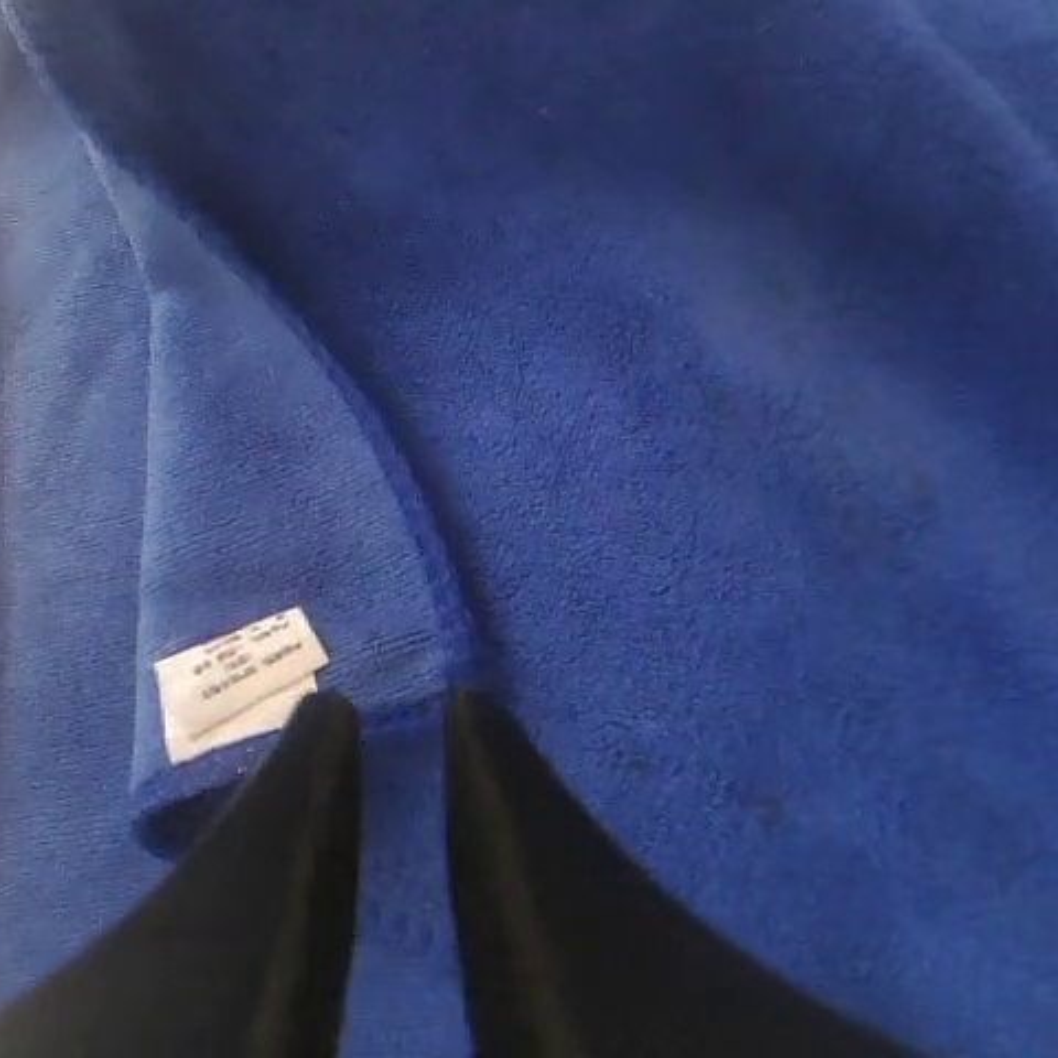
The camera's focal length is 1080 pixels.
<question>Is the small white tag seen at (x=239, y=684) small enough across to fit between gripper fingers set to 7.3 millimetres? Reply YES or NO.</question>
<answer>NO</answer>
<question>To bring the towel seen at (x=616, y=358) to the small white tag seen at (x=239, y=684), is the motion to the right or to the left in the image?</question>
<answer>left</answer>
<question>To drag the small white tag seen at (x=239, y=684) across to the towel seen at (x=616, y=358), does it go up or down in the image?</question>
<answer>up</answer>
